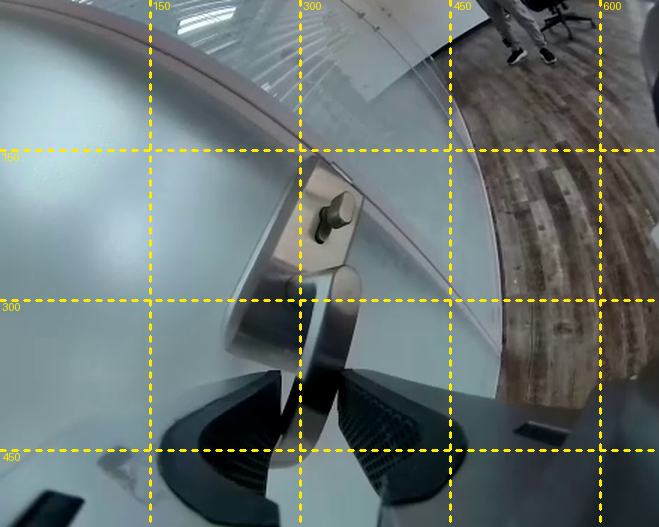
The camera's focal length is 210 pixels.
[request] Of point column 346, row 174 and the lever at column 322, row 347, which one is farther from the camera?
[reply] point column 346, row 174
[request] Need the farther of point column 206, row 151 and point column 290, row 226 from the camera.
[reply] point column 206, row 151
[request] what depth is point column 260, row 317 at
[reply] approximately 11.9 cm
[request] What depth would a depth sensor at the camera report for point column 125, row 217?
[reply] approximately 10.9 cm
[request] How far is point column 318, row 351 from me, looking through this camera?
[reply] approximately 9.0 cm
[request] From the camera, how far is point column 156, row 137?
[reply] approximately 12.9 cm
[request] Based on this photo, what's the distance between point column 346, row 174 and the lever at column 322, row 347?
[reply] approximately 20.5 cm
